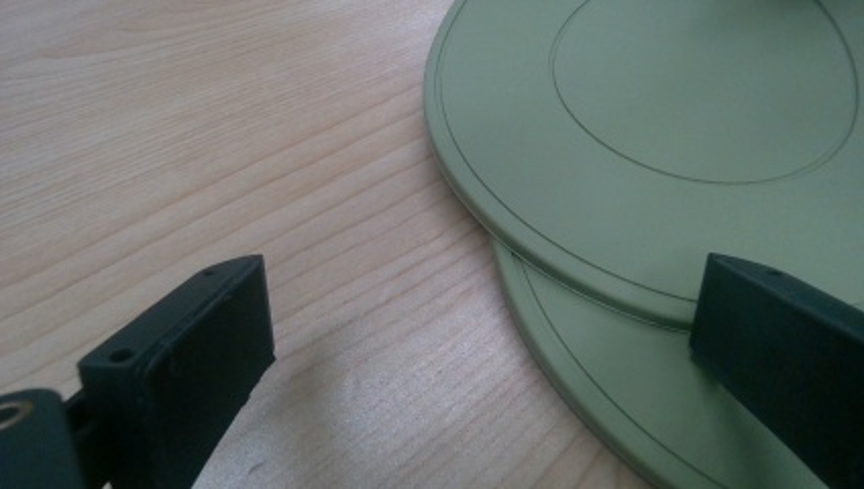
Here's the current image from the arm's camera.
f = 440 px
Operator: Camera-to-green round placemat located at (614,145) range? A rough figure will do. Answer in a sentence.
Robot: The green round placemat located at (614,145) has a depth from the camera of 5 inches.
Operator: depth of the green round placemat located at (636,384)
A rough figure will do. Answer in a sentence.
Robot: The camera is separated from the green round placemat located at (636,384) by 4 inches.
